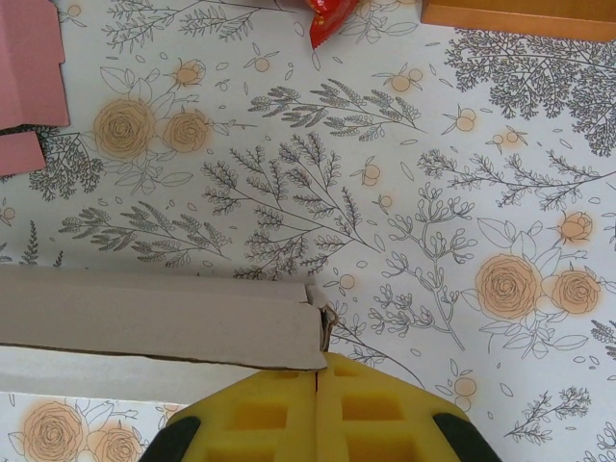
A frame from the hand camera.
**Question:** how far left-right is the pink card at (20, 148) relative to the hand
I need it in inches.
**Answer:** 7.2 inches left, approximately.

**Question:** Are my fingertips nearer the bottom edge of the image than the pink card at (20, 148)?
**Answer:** Yes.

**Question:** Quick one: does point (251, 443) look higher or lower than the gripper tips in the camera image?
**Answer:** Point (251, 443) is lower in the camera image.

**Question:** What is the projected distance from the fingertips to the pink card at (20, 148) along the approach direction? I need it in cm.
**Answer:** Close to 16.7 centimetres.

